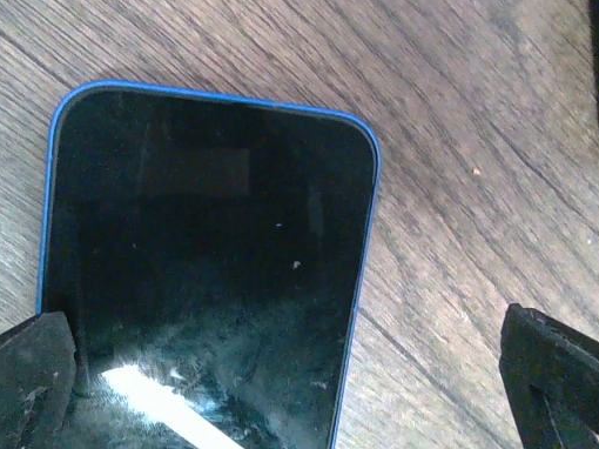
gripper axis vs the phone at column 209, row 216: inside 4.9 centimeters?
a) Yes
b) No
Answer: a)
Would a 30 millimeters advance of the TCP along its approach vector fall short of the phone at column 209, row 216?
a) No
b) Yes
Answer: a)
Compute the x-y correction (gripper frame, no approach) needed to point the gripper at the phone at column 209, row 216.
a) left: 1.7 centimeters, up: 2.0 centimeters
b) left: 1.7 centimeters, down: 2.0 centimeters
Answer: a)
